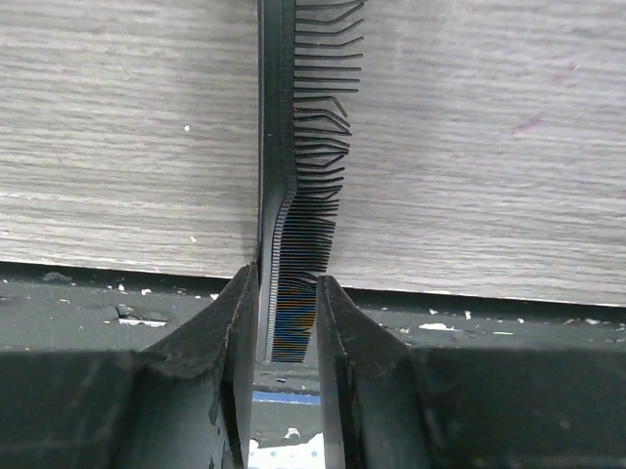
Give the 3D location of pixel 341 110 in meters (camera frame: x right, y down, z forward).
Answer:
(0.008, -0.035, 0.120)

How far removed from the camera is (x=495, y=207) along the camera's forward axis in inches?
5.63

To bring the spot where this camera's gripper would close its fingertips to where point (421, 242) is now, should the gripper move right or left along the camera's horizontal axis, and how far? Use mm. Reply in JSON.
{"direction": "right", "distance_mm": 46}

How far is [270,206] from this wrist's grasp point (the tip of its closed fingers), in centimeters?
3.1

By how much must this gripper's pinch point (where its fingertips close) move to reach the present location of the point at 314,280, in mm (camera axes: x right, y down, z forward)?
(8, -1, 2)

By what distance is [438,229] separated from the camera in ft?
0.483

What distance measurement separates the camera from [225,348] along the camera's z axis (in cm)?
8.1

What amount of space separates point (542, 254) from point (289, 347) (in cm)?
10.1

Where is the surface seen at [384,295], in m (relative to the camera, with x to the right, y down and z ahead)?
(0.028, 0.024, 0.167)

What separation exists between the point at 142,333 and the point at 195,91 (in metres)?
0.106

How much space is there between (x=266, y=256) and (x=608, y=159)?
0.113 meters

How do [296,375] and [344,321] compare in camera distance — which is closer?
[344,321]

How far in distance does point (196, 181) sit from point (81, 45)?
48 millimetres

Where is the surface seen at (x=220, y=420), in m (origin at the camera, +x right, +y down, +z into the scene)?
(-0.016, 0.033, 0.073)

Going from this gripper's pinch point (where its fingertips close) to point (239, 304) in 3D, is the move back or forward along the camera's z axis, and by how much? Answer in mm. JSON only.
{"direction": "back", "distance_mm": 40}

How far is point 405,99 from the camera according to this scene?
121 millimetres

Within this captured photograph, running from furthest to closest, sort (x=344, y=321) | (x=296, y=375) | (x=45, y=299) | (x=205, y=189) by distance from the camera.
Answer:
(x=296, y=375), (x=45, y=299), (x=205, y=189), (x=344, y=321)

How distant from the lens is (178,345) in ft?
0.267

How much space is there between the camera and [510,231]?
0.487 feet

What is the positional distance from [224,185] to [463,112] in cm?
7.5

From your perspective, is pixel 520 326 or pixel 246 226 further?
pixel 520 326

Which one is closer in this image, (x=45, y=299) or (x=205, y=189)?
(x=205, y=189)

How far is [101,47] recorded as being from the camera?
0.361ft

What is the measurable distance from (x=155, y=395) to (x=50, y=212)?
120mm

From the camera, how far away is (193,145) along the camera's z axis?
0.127m

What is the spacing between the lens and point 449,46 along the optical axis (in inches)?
4.44

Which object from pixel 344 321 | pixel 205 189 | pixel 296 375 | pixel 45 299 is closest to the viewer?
pixel 344 321
